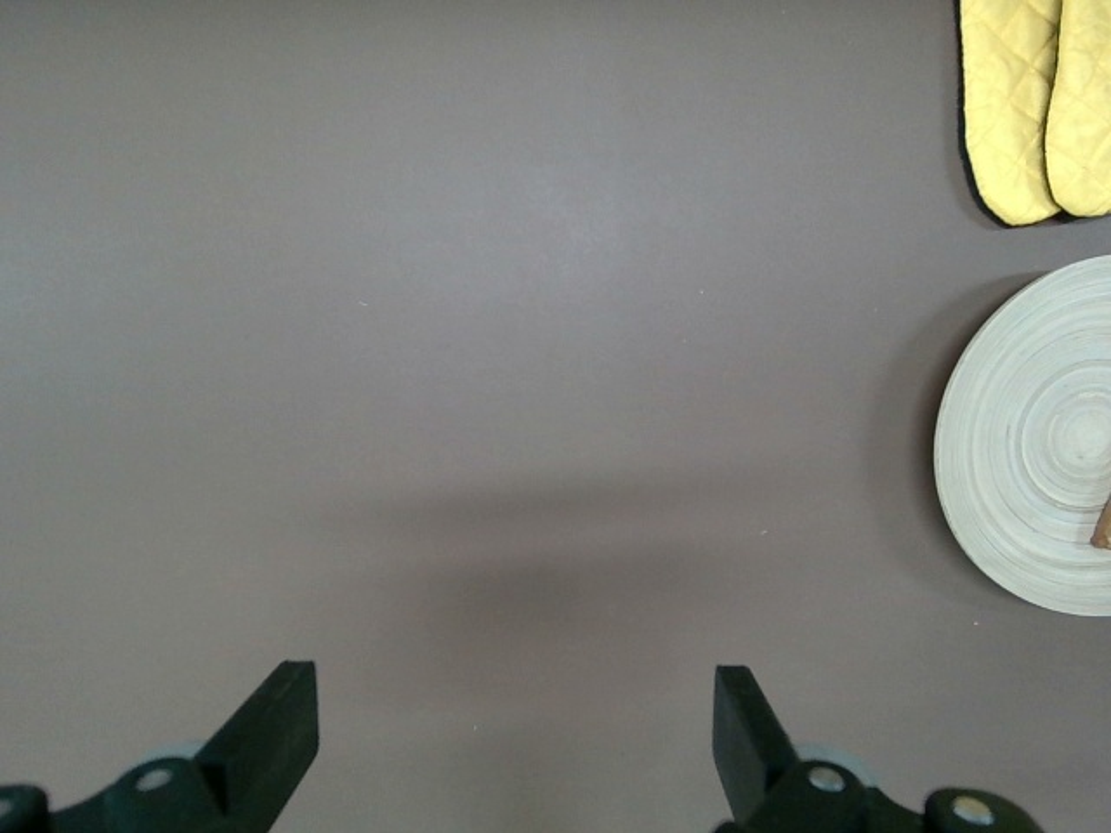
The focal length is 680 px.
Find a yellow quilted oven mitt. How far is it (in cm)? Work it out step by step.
Pixel: (1009, 35)
Edge pixels: (966, 112), (1045, 112)
Apparent size = 1045 - 966 = 79 px
Physical size ≈ 5.9 cm
Depth = focal length * physical size / apparent size = 680 * 5.9 / 79 = 50.8 cm
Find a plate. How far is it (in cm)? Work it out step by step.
Pixel: (1025, 420)
Edge pixels: (1022, 290), (1022, 596)
Apparent size = 596 - 290 = 306 px
Physical size ≈ 25.5 cm
Depth = focal length * physical size / apparent size = 680 * 25.5 / 306 = 56.7 cm
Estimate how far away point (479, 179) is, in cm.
54.6
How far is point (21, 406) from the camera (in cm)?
57.1
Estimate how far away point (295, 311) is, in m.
0.56
